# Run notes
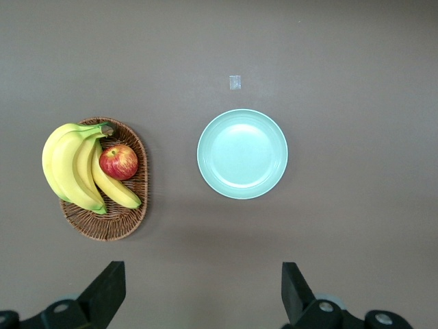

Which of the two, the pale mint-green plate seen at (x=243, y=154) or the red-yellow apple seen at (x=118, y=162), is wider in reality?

the pale mint-green plate

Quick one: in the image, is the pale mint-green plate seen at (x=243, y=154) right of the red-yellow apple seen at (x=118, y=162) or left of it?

right

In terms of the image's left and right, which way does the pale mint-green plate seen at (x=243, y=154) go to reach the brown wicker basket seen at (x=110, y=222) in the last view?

left

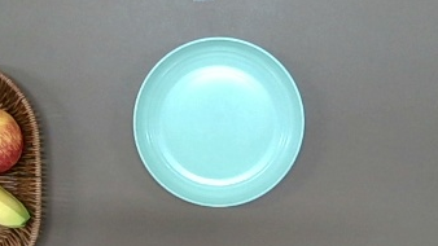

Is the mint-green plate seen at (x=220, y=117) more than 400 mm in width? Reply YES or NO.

NO

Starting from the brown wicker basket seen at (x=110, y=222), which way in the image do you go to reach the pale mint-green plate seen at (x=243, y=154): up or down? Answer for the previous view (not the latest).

up

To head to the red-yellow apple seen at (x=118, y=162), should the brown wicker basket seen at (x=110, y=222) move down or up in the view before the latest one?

up

